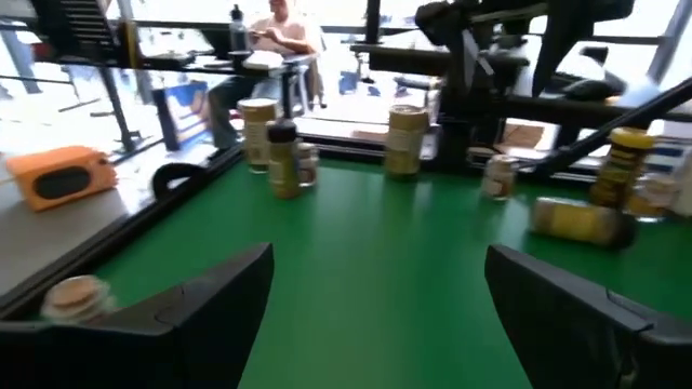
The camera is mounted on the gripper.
Input: Which one, the yellow lid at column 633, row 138 or the yellow-lidded spice jar at column 409, row 120, is not the rightmost of the two?
Output: the yellow-lidded spice jar
Input: For someone standing behind the camera and looking the same way, is the small spice jar at column 501, row 168 to their left or right?
Output: right
Input: Does the left half of the photo contain more or less of the yellow lid than the right half?
Output: less
